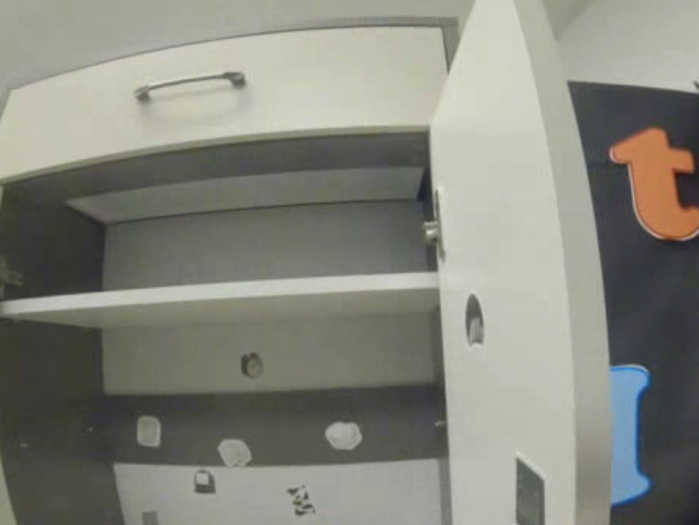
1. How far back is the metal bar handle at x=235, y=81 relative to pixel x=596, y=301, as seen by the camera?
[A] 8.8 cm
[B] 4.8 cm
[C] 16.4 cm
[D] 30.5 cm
D
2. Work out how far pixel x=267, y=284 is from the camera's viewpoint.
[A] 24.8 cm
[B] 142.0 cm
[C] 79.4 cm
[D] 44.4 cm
D
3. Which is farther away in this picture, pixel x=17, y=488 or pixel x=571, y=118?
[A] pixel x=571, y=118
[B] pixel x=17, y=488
B
